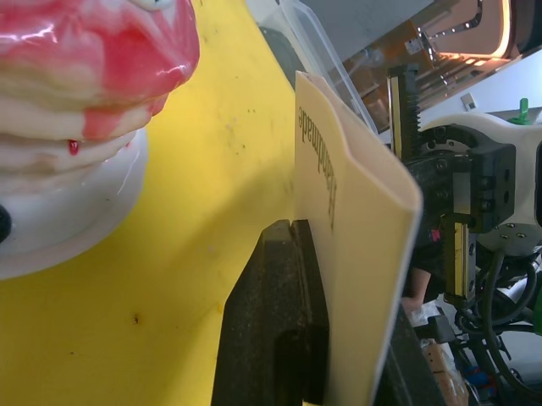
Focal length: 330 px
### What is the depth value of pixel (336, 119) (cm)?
about 6 centimetres

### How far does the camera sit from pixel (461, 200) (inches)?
about 6 inches

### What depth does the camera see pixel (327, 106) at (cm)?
about 7 centimetres

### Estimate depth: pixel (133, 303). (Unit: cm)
about 12 centimetres

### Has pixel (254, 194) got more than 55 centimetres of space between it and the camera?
no

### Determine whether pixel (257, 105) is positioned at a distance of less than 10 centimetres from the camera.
no

